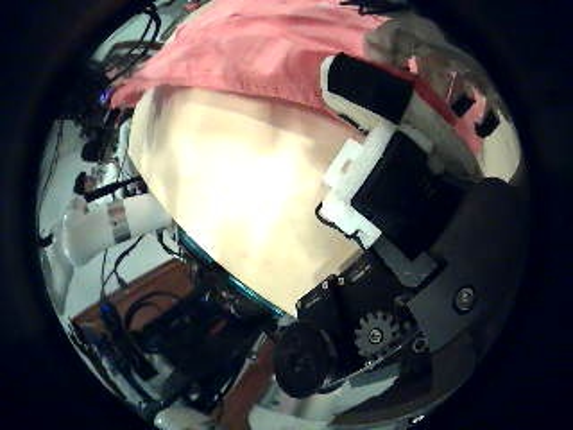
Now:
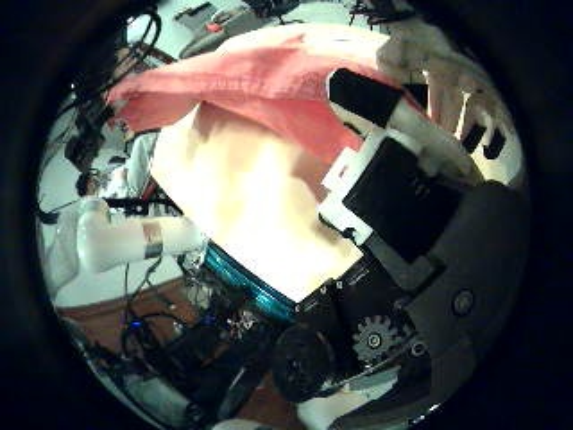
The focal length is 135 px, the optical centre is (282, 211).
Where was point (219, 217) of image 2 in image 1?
[169, 188]
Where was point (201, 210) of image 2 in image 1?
[158, 183]
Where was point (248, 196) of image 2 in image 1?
[185, 156]
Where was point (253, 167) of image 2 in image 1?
[188, 119]
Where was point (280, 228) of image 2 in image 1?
[217, 193]
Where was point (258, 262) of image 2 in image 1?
[206, 239]
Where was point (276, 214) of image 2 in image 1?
[211, 173]
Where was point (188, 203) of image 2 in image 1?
[151, 178]
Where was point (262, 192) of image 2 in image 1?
[196, 147]
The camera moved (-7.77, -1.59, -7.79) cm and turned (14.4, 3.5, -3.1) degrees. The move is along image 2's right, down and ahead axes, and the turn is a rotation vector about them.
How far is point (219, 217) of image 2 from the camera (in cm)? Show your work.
In image 1: (169, 188)
Lens distortion: too large to triangulate
Depth by eye ≈ 26.3 cm
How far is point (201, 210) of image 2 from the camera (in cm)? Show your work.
In image 1: (158, 183)
Lens distortion: too large to triangulate
Depth by eye ≈ 28.3 cm
